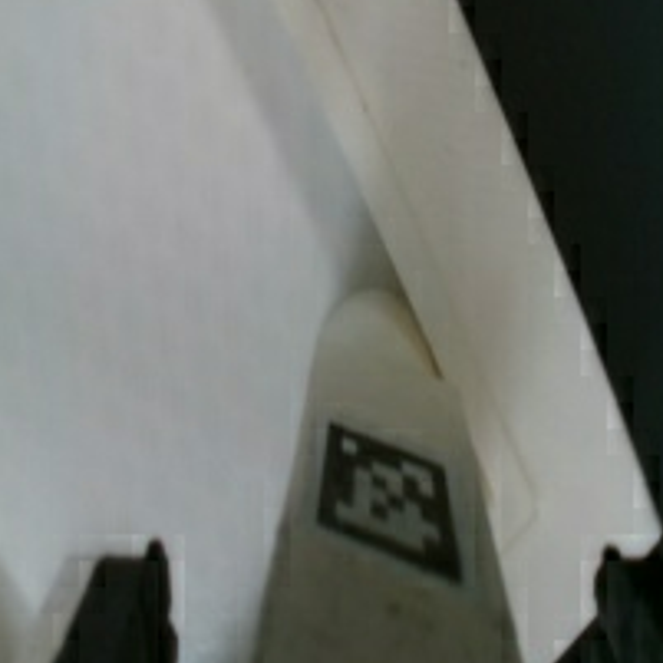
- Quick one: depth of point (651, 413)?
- 14.1 centimetres.
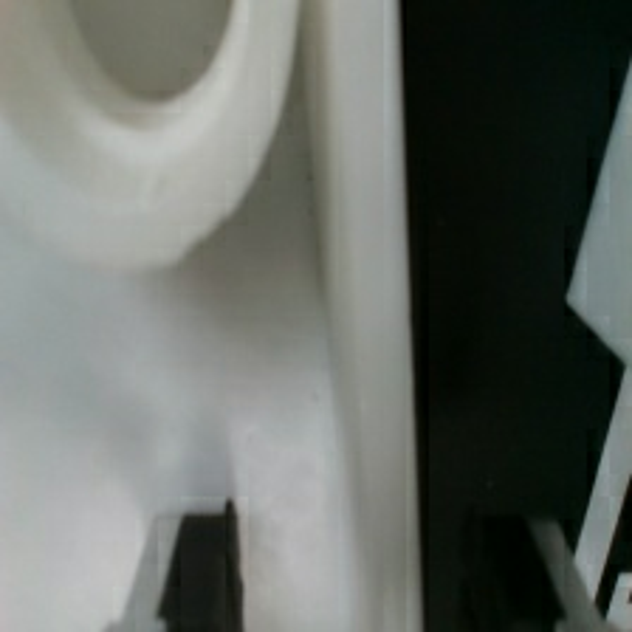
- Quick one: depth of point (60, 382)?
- 7.6 centimetres.
